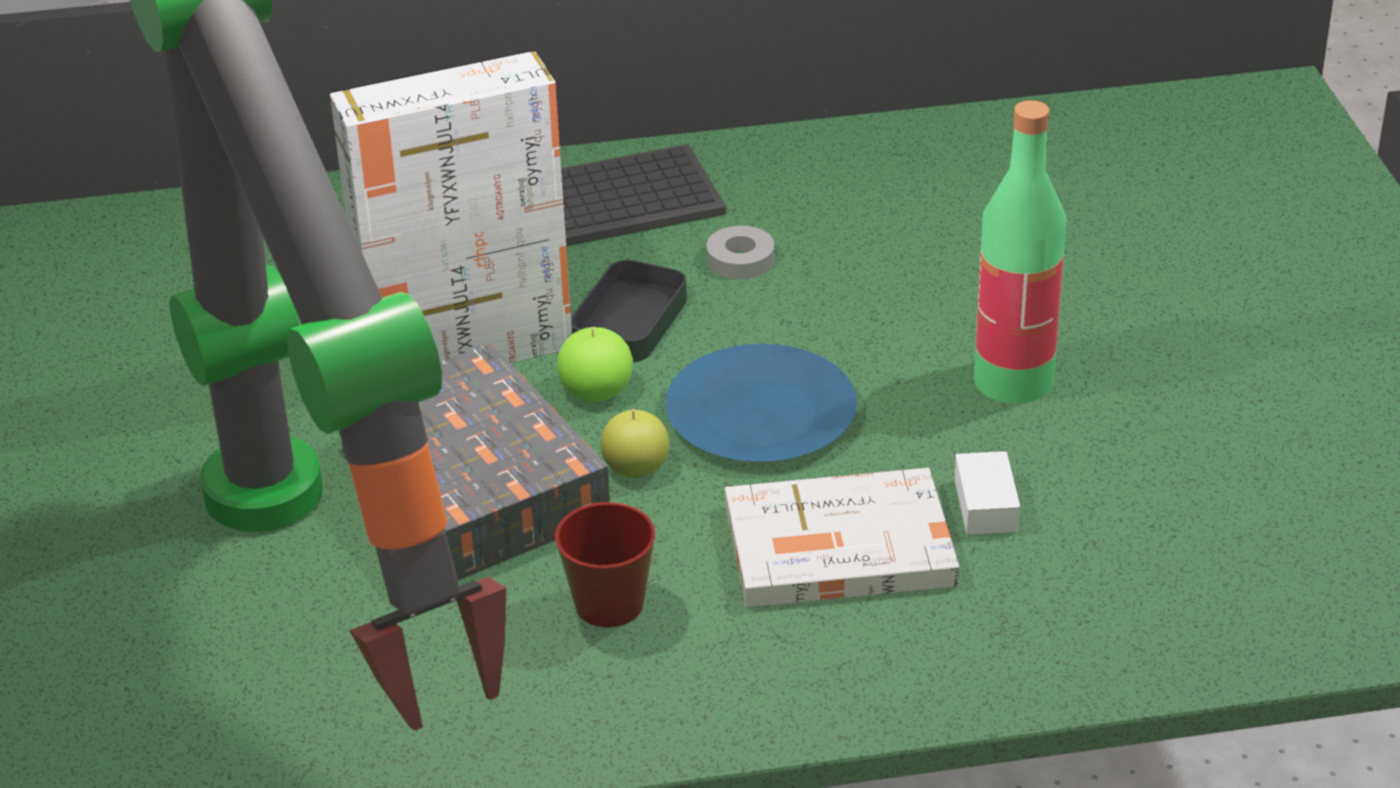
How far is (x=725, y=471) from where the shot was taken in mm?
2333

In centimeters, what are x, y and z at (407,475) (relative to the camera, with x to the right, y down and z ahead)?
(-21.8, 6.1, 188.7)

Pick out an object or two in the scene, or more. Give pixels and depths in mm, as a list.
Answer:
- bottle (1021, 271): 2311 mm
- tray (634, 304): 2541 mm

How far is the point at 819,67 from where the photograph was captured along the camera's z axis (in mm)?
2778

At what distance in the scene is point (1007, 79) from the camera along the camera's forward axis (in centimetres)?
282.8

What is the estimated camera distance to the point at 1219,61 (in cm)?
286.0

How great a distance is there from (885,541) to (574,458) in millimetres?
286

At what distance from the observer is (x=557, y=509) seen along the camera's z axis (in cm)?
224.2

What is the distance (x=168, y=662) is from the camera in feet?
7.049

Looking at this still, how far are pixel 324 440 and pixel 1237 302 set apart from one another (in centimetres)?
91.0

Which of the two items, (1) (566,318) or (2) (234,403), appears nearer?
(2) (234,403)

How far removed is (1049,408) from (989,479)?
0.159 m

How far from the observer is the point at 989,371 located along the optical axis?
94.29 inches

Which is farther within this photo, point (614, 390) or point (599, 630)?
point (614, 390)

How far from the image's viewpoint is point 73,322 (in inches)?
100.13

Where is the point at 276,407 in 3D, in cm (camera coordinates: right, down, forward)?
(-37.4, 1.2, 223.8)

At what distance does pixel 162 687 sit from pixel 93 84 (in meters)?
0.793
